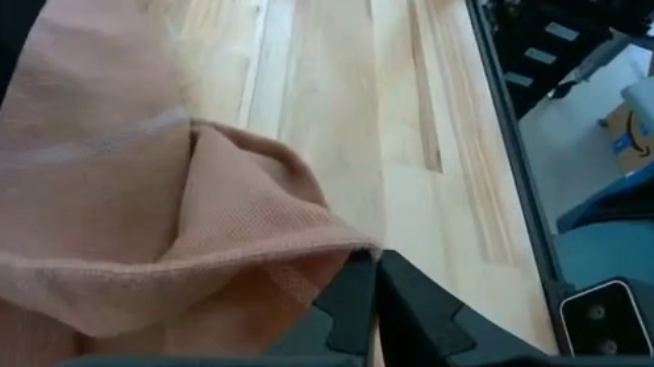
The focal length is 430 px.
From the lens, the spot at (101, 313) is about 5.6 inches away.
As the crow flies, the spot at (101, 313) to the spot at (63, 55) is 4.9 inches.
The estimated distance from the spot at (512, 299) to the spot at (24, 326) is 9.5 inches.
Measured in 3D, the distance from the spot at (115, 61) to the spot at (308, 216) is 5.8 inches.
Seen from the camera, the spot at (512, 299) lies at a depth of 9.8 inches.
